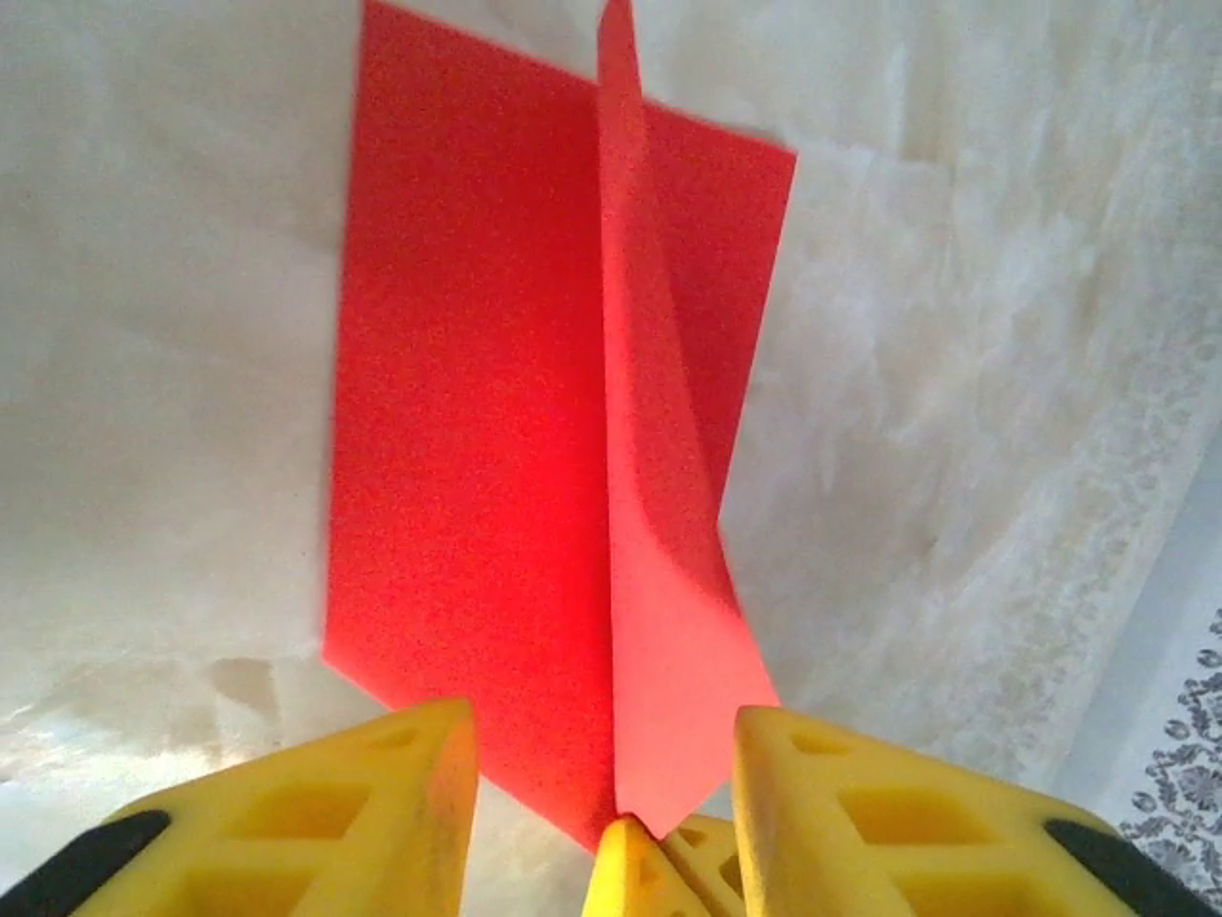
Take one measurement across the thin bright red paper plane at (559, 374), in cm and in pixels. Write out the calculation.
Actual span ≈ 15.6 cm
Opposite edges: (544, 815), (570, 76)
Span in pixels = √((570 - 544)² + (815 - 76)²) = 739 px
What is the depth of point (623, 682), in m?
0.173
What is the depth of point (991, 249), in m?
0.238
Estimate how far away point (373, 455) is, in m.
0.122
